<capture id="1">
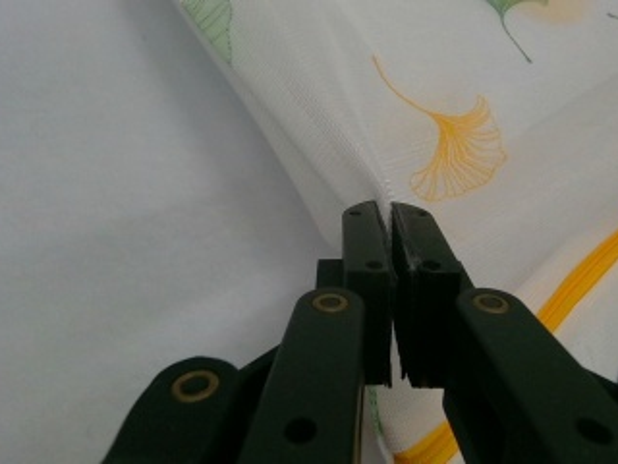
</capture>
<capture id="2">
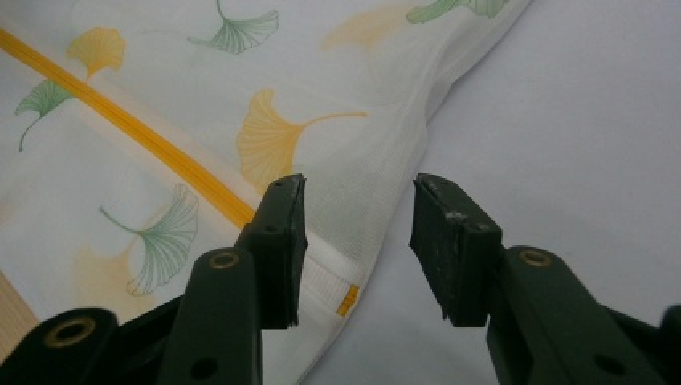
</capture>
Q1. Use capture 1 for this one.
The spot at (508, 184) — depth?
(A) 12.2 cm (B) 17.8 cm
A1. B

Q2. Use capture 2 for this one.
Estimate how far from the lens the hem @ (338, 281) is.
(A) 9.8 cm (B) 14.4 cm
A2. B

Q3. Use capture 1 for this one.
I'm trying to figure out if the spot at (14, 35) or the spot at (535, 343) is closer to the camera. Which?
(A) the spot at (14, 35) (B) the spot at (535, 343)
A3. B

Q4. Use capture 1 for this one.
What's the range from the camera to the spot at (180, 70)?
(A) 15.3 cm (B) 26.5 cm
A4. A

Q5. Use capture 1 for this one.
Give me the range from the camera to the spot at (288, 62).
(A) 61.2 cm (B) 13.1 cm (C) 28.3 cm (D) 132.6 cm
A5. B

